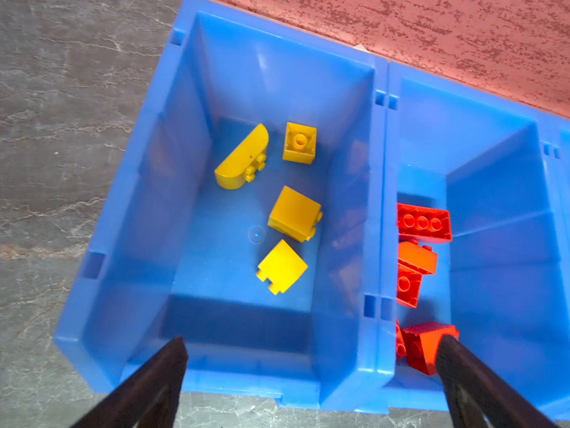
State the lateral offset of the yellow brick @ 295,216 with respect to the gripper tips.
0.012 m to the left.
In the end effector's frame, what is the left/right and up/down move toward the yellow lego @ 244,161?
A. 0.058 m to the right / 0.017 m up
B. 0.058 m to the left / 0.017 m up
B
The yellow brick @ 295,216: still ahead of the fingertips after they advance 0.3 m in the direction they face?
A. Yes
B. No
B
